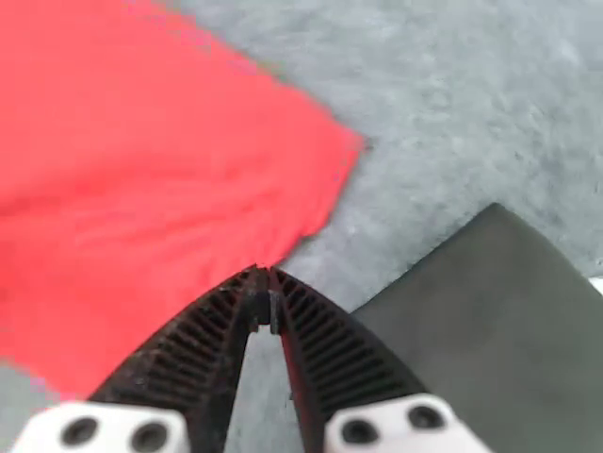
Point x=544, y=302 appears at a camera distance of 207 millimeters.
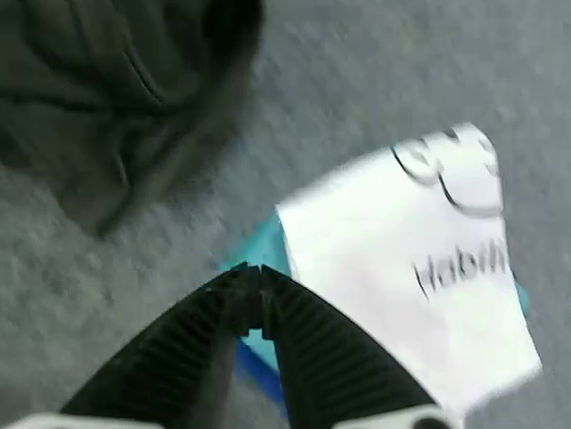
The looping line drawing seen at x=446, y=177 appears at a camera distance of 254 millimeters.
